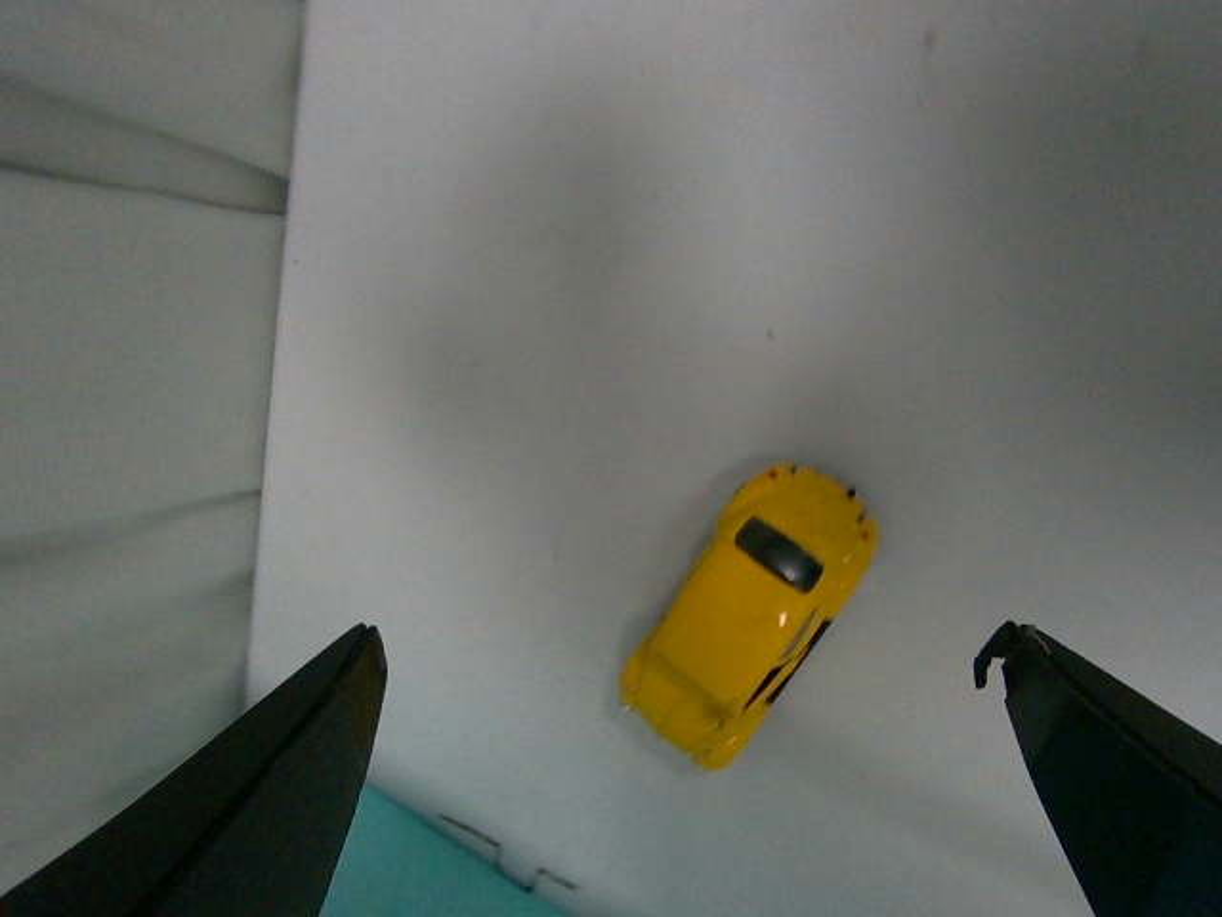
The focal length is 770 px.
Q1. To grasp the small glossy yellow beetle toy, what opening width is needed? Use millimetres.
A1. 43

Q2. So how long's the small glossy yellow beetle toy? Use millimetres.
A2. 100

Q3. How far does the camera sit from the small glossy yellow beetle toy? Use millimetres.
A3. 216

